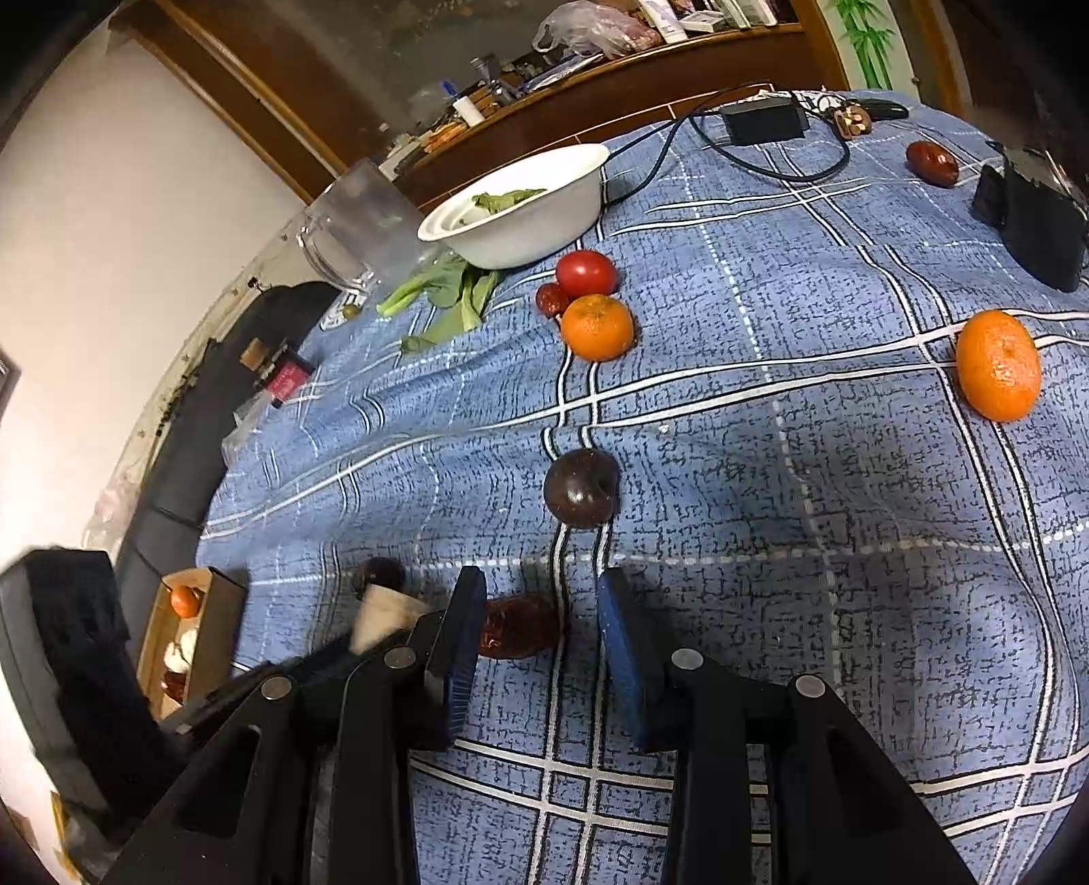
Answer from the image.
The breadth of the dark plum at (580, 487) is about 3 cm.
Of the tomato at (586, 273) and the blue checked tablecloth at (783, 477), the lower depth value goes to the blue checked tablecloth.
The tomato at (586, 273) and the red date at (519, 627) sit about 17 cm from each other.
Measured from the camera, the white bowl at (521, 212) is 22 cm away.
